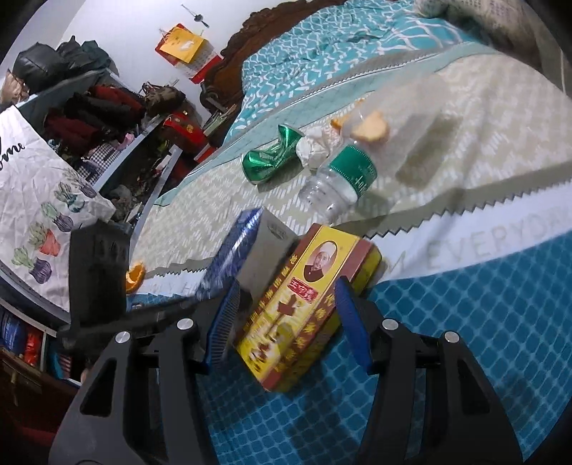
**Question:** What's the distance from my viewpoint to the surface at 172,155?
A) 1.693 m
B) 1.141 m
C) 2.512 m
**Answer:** A

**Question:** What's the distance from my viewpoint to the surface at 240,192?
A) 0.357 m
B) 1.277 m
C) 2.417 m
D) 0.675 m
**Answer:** A

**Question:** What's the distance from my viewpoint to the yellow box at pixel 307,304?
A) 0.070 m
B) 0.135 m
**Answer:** B

